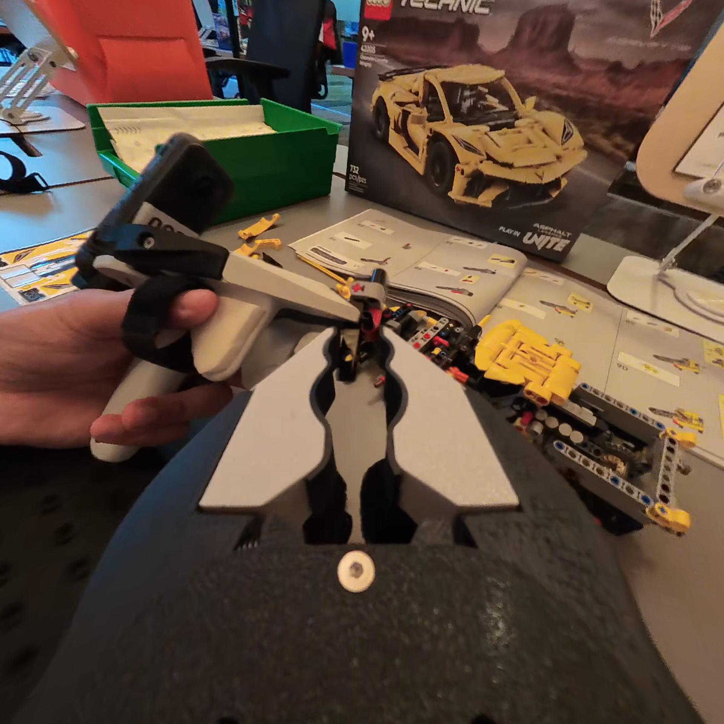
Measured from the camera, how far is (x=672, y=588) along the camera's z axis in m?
0.18

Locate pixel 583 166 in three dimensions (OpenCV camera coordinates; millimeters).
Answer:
(270, -238, 371)

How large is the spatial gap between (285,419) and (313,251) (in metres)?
0.36

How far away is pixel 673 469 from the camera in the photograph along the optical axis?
7.32 inches

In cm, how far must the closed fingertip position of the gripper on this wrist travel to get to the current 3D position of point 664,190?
39.0

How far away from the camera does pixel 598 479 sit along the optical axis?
0.18 m

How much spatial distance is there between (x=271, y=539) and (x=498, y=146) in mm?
511

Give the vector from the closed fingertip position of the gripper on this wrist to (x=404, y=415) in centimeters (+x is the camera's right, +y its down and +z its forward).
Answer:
(1.3, 3.0, -6.7)

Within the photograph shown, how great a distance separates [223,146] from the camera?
37.0cm

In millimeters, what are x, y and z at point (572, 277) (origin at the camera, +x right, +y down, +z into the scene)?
(293, -117, 423)

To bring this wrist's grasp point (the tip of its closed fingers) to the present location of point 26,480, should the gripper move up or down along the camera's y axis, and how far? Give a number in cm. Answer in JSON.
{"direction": "down", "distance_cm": 8.0}

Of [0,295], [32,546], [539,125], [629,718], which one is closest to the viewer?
[629,718]

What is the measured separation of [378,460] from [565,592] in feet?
0.56

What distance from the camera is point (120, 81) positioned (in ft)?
2.19

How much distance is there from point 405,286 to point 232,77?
12.963 ft

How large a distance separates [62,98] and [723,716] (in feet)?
4.76

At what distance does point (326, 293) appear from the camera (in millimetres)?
138

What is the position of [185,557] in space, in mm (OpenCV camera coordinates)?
(-32, 35, 55)

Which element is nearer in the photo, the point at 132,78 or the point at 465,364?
the point at 465,364

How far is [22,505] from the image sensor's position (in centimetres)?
15.9

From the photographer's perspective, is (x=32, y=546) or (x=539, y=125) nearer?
(x=32, y=546)

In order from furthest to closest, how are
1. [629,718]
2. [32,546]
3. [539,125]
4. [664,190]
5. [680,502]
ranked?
[539,125], [664,190], [680,502], [32,546], [629,718]

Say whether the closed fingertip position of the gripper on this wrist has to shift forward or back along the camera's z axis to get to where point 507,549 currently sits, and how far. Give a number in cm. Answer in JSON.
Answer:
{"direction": "back", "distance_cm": 9.6}

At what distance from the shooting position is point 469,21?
1.165 ft

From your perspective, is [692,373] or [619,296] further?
[619,296]

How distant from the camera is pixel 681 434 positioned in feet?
0.66

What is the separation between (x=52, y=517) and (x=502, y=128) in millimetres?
562
